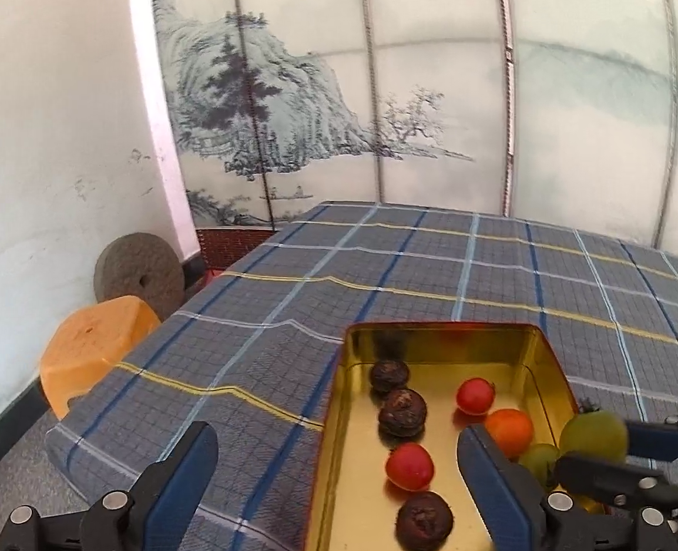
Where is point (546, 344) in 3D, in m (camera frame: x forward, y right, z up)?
(0.263, 0.175, -0.052)

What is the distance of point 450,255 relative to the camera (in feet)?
1.71

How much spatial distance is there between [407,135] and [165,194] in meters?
1.21

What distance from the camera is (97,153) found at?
1.26 meters

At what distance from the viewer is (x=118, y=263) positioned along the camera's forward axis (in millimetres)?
1345

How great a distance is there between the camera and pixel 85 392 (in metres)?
0.65

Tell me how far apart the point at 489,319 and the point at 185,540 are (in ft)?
1.18

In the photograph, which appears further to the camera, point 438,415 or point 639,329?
point 639,329

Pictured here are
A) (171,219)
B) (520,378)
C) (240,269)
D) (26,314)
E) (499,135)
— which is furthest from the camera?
(171,219)

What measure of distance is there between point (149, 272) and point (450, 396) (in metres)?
1.54

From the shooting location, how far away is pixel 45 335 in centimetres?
110.4

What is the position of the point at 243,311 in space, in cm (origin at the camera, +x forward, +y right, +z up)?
(43.6, -11.8, -4.2)

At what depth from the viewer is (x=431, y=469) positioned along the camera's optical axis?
0.20 m

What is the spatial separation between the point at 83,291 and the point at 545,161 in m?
1.74

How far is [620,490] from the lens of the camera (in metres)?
0.09

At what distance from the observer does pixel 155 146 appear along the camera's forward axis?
5.059ft

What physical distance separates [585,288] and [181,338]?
20.89 inches

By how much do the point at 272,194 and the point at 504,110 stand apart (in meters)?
0.97

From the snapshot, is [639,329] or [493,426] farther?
[639,329]

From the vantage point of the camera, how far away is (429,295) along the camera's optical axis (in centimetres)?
42.8

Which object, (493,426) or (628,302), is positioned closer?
(493,426)

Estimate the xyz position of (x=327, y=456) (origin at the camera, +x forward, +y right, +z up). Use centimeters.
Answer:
(20.9, -0.7, -11.5)

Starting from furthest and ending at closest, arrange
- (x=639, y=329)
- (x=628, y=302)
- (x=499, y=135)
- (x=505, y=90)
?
(x=499, y=135) → (x=505, y=90) → (x=628, y=302) → (x=639, y=329)
